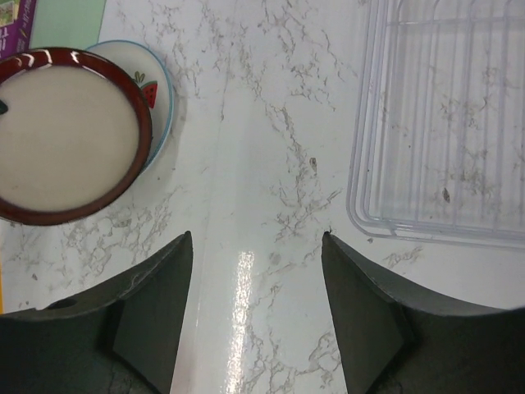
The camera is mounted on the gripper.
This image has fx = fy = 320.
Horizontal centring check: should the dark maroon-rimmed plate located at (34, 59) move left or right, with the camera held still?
right
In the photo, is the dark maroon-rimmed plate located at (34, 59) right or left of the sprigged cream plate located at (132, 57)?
left
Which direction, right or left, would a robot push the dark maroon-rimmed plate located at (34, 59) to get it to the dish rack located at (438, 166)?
right
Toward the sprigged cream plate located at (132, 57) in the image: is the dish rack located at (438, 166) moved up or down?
up
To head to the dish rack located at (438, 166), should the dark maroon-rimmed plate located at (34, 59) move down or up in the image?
down
